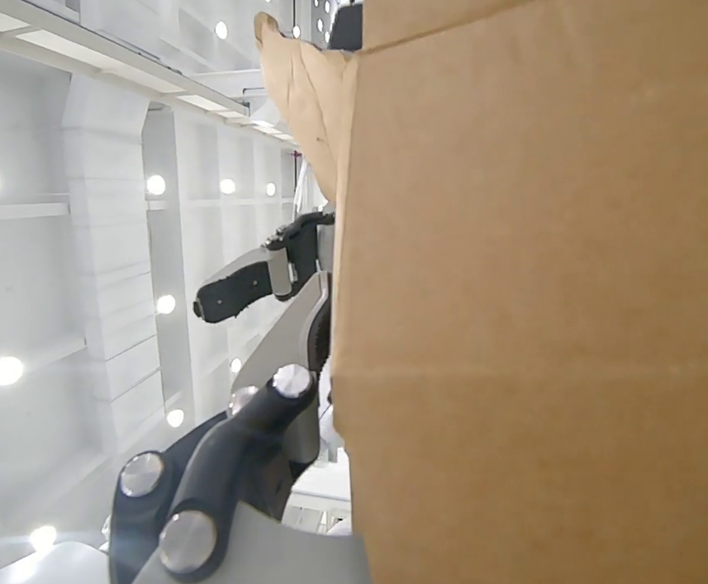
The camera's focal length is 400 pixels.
measured depth of pixel (x=401, y=391)	0.2 ft
pixel (x=96, y=65)–pixel (x=392, y=315) distance	16.8 ft
depth of pixel (x=130, y=440)	14.9 ft
distance from camera to pixel (x=136, y=147)	15.4 ft
pixel (x=34, y=88) distance from viewpoint	12.5 ft
farther from viewpoint the carton at pixel (x=581, y=348) vs pixel (x=173, y=286)	Pixel (x=173, y=286)
depth at pixel (x=392, y=315)	0.2 ft
depth at pixel (x=96, y=65)	12.4 ft
